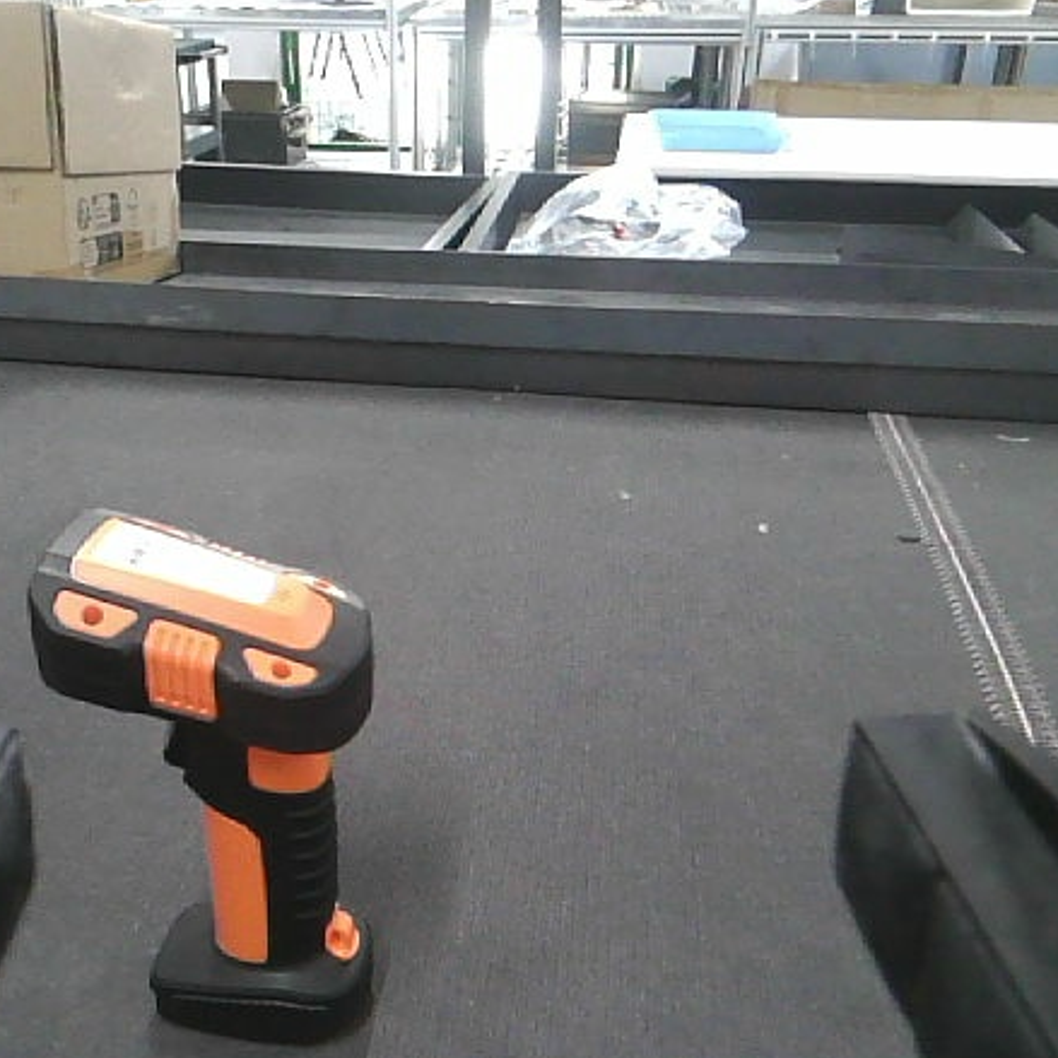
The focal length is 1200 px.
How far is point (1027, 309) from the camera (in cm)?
108.2
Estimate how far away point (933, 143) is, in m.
2.11
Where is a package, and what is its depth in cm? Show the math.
Position in the image: (615, 213)
Opposite edges: (542, 208), (739, 214)
Apparent span = √((739 - 542)² + (214 - 208)²) = 197 px
Real span ≈ 25.7 cm
Distance from the camera = focal length × real span / apparent span = 1200 × 25.7 / 197 = 156.5 cm
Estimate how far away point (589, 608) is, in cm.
67.3
